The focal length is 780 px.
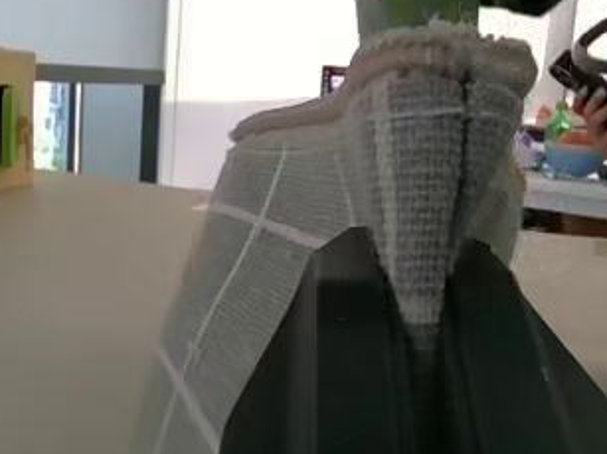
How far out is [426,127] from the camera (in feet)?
0.252

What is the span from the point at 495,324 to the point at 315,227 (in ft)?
0.176

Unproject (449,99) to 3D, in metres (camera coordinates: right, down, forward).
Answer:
(0.015, -0.013, 0.078)

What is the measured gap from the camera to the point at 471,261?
0.255 ft

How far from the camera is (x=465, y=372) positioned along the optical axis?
6.6 cm

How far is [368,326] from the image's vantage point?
0.069 m

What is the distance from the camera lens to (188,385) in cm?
15.9

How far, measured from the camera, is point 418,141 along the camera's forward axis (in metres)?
0.077

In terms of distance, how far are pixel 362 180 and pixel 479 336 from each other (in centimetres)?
2.1

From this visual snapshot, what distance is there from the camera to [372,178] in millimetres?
78

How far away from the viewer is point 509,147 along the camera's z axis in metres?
0.081

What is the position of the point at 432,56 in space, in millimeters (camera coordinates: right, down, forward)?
(13, -18, 79)

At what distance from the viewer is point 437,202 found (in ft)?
0.248

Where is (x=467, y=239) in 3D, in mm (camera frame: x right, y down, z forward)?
(17, 1, 78)

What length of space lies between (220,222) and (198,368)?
2.9cm
